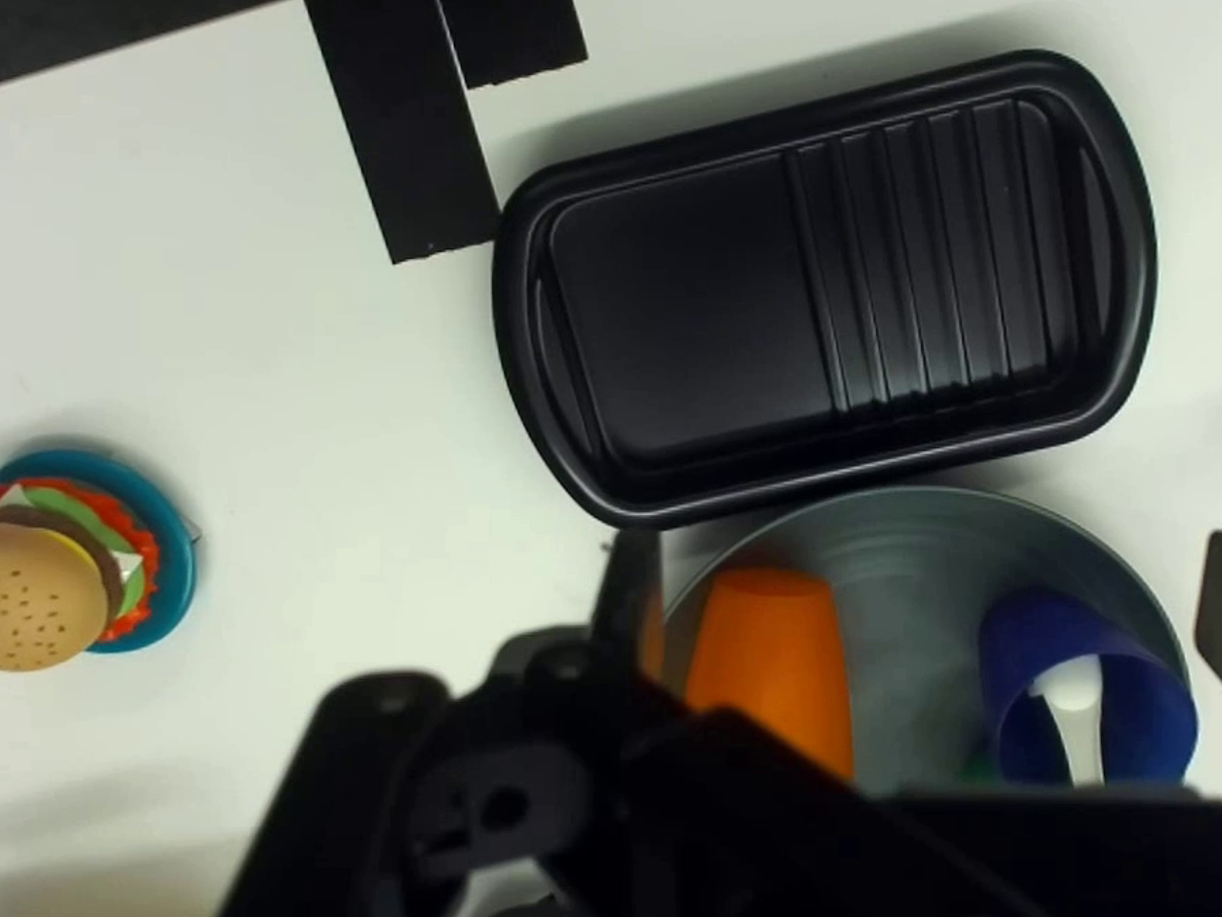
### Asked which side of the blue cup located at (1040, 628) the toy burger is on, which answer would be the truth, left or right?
left

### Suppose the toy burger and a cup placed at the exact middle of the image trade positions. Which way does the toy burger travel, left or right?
right

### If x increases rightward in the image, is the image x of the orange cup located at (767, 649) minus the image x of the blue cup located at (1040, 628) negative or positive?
negative

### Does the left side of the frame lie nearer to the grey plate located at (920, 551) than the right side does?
no

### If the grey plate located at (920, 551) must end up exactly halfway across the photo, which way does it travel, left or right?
left

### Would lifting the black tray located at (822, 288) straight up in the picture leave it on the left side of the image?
no

